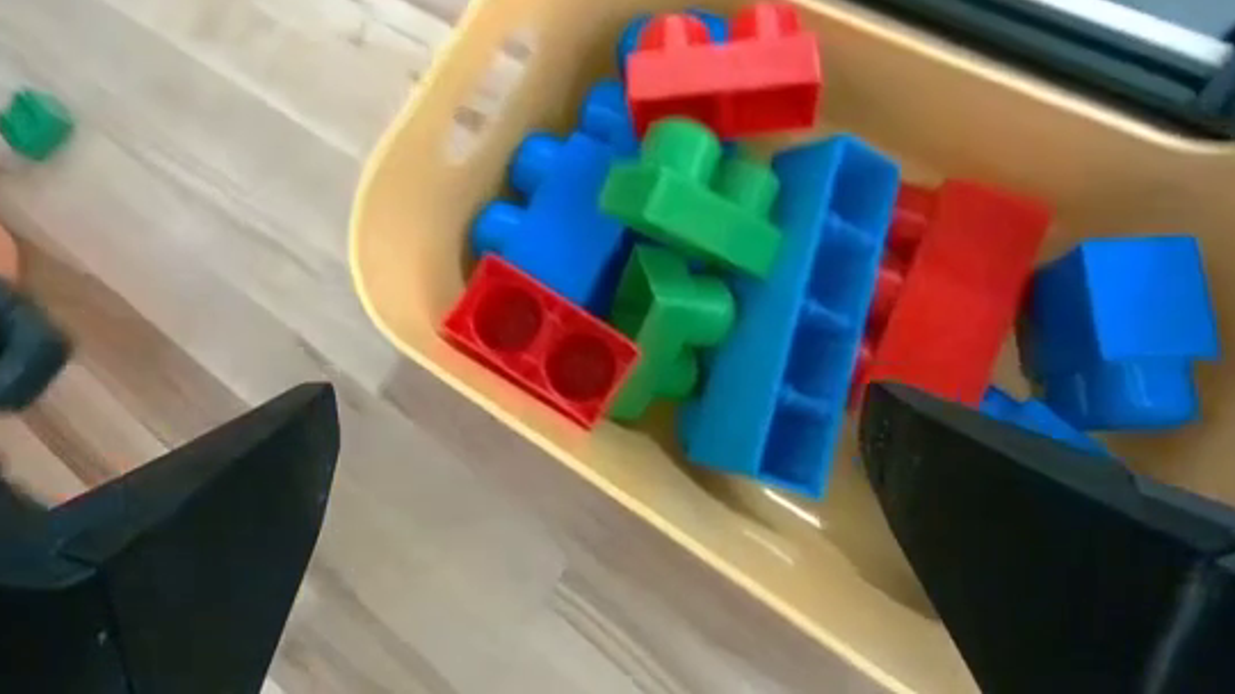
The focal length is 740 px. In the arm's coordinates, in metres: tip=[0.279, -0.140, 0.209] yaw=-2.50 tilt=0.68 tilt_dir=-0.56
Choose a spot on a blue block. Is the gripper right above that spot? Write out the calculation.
Blue block: pixel (763, 418)
Where the gripper would land: (699, 457)
Error right in the picture ≈ 0.023 m
Error up in the picture ≈ 0.011 m
Picture right, in the arm's axes = (cos(yaw), sin(yaw)) = (cos(-2.50), sin(-2.50)) = (-0.801, -0.598)
Picture up, in the arm's axes = (-sin(yaw), cos(yaw)) = (0.598, -0.801)
Move = error right × picture right + error up × picture up = 0.023 × (-0.801, -0.598) + 0.011 × (0.598, -0.801) = (-0.012, -0.023) m
New position = tip + move = (0.279, -0.140) + (-0.012, -0.023) = (0.267, -0.163) m
Distance to move = √((-0.012)² + (-0.023)²) = 0.026 m
Lined up (within 0.02 m)? 0.026 ≥ 0.02, so no
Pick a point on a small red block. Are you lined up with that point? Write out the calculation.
Small red block: pixel (519, 329)
Where the gripper would land: (699, 457)
Error right in the picture ≈ -0.059 m
Error up in the picture ≈ 0.044 m
Picture right, in the arm's axes = (cos(yaw), sin(yaw)) = (cos(-2.50), sin(-2.50)) = (-0.801, -0.598)
Picture up, in the arm's axes = (-sin(yaw), cos(yaw)) = (0.598, -0.801)
Move = error right × picture right + error up × picture up = -0.059 × (-0.801, -0.598) + 0.044 × (0.598, -0.801) = (0.074, 0.000) m
New position = tip + move = (0.279, -0.140) + (0.074, 0.000) = (0.353, -0.140) m
Distance to move = √(0.074² + 0.000²) = 0.074 m
Lined up (within 0.02 m)? 0.074 ≥ 0.02, so no
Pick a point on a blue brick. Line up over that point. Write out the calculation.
Blue brick: pixel (551, 236)
Where the gripper would land: (699, 457)
Error right in the picture ≈ -0.048 m
Error up in the picture ≈ 0.081 m
Picture right, in the arm's axes = (cos(yaw), sin(yaw)) = (cos(-2.50), sin(-2.50)) = (-0.801, -0.598)
Picture up, in the arm's axes = (-sin(yaw), cos(yaw)) = (0.598, -0.801)
Move = error right × picture right + error up × picture up = -0.048 × (-0.801, -0.598) + 0.081 × (0.598, -0.801) = (0.087, -0.036) m
New position = tip + move = (0.279, -0.140) + (0.087, -0.036) = (0.366, -0.176) m
Distance to move = √(0.087² + (-0.036)²) = 0.094 m
Lined up to begin with (within 0.02 m)? 0.094 ≥ 0.02, so no
